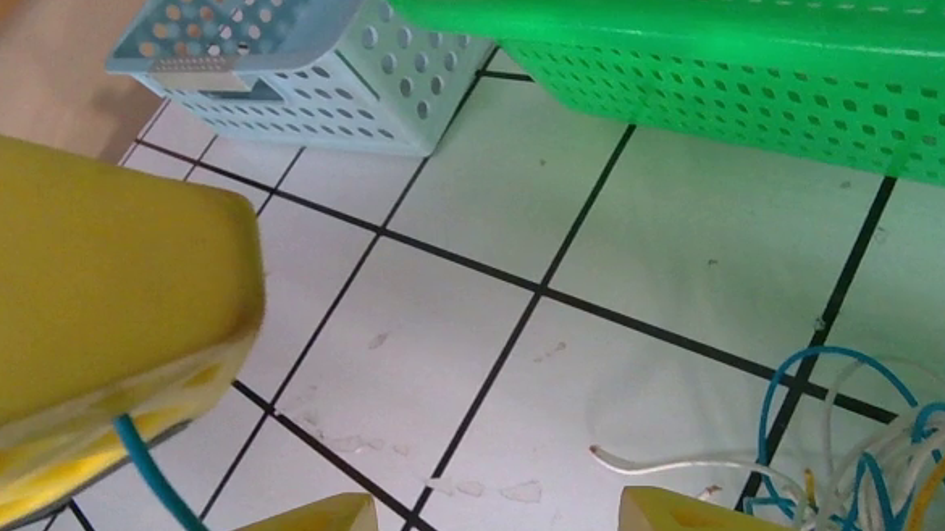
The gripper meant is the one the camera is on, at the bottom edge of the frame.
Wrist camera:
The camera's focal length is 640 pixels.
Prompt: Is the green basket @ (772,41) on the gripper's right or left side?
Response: right

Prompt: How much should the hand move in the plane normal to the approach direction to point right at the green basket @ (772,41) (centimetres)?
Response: right 6 cm, up 6 cm

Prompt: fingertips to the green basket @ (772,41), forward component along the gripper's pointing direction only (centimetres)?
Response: 8 cm

